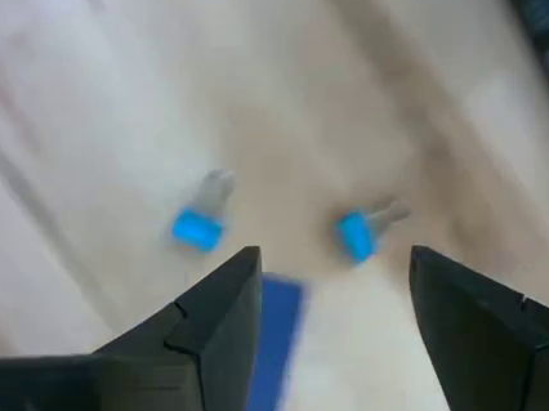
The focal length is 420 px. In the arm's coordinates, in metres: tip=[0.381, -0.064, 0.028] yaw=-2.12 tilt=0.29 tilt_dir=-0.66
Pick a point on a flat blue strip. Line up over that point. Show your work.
Flat blue strip: at (271, 336)
Going straight down, the gripper lands at: (334, 238)
Gap right in the picture ≈ -0.022 m
Gap up in the picture ≈ -0.035 m
Picture right, in the arm's axes = (cos(yaw), sin(yaw)) = (cos(-2.12), sin(-2.12)) = (-0.522, -0.853)
Picture up, in the arm's axes = (-sin(yaw), cos(yaw)) = (0.853, -0.522)
Move = gap right * picture right + gap up * picture up = -0.022 * (-0.522, -0.853) + (-0.035) * (0.853, -0.522) = (-0.018, 0.037) m
Goal = tip + move = (0.381, -0.064) + (-0.018, 0.037) = (0.363, -0.027) m
Distance to move = sqrt((-0.018)^2 + 0.037^2) = 0.041 m
Lined up before the move (within 0.02 m)? 0.041 >= 0.02, so no
